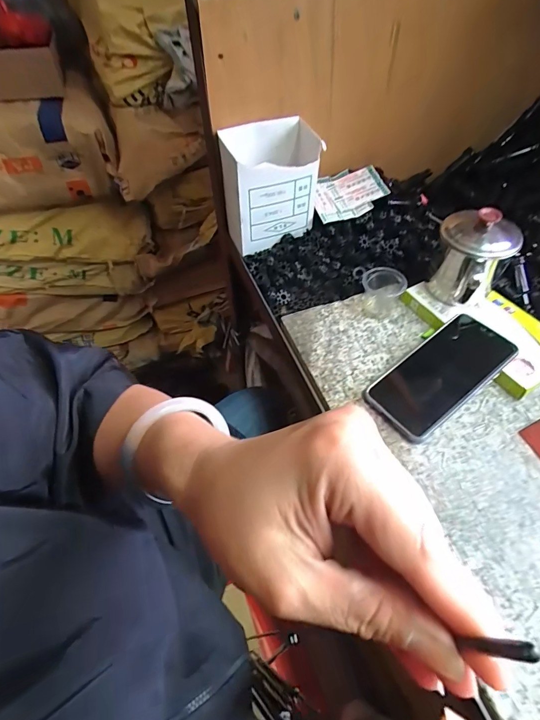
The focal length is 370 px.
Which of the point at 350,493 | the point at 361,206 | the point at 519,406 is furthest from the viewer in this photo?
the point at 361,206

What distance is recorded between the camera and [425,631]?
11.3 cm

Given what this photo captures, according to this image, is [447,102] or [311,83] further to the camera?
[447,102]

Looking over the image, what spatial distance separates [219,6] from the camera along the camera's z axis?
359 millimetres

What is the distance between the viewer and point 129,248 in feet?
3.283

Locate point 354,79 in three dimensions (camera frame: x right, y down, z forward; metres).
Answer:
(0.116, -0.384, 0.507)

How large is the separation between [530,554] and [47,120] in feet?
3.276

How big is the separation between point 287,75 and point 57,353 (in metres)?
0.435

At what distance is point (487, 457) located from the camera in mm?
358

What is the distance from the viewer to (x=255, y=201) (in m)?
0.495

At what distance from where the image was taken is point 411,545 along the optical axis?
110mm

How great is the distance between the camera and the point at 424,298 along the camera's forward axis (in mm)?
466

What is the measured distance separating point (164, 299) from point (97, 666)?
1099 mm

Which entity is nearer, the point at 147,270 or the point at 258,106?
the point at 258,106

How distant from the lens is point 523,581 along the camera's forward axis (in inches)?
11.60

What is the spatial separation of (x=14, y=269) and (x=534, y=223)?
1165mm

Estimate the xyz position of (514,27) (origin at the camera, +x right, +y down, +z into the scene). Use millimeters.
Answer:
(342, -465, 519)

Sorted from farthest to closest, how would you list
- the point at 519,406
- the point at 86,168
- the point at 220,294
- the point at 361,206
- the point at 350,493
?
the point at 220,294 → the point at 86,168 → the point at 361,206 → the point at 519,406 → the point at 350,493

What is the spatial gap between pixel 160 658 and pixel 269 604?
0.208 m

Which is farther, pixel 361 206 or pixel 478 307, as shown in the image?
pixel 361 206

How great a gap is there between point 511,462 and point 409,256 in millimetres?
296

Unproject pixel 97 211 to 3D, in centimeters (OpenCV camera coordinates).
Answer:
(-42.8, -37.1, 92.4)

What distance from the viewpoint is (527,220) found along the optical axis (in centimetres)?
55.6
